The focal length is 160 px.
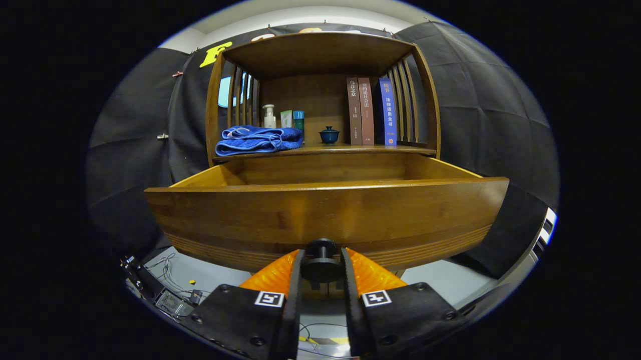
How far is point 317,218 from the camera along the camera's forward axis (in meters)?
0.134

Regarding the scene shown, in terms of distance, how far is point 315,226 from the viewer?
13.7 centimetres

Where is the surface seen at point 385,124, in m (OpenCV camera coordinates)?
(0.186, -0.217, 0.443)

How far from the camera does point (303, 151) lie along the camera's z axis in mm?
322

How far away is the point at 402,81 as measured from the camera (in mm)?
369

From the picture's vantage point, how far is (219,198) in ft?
0.424

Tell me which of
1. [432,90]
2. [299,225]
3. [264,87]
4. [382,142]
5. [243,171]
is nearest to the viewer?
[299,225]

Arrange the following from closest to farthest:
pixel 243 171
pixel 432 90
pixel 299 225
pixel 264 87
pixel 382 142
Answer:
1. pixel 299 225
2. pixel 432 90
3. pixel 243 171
4. pixel 382 142
5. pixel 264 87

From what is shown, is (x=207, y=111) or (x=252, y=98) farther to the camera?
(x=252, y=98)

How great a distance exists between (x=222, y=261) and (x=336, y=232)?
14.9 centimetres

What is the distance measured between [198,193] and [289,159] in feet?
0.891

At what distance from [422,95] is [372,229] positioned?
1.050 m

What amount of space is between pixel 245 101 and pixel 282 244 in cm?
54.8

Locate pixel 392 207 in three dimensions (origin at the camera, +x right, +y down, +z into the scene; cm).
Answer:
(5.8, 2.0, 13.2)

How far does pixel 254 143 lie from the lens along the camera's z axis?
305 millimetres

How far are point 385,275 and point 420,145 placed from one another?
1.328ft

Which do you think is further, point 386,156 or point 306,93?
point 306,93

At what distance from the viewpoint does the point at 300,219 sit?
13.5 cm

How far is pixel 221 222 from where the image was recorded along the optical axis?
5.39 inches

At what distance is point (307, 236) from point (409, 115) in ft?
1.590

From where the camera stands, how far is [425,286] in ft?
0.193

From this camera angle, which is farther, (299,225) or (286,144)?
(286,144)

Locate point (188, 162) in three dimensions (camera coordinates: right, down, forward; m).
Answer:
(-1.029, -0.208, 0.907)
